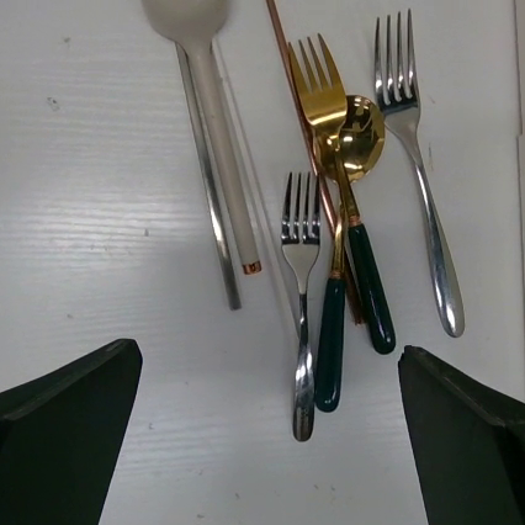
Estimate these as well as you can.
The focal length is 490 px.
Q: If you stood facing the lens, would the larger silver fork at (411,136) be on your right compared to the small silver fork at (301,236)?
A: no
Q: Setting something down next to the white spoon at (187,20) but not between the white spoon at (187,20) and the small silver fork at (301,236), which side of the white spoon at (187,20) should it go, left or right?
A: left
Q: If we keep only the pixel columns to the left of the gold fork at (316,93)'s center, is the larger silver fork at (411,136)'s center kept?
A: no
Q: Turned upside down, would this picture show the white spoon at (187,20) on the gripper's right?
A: yes
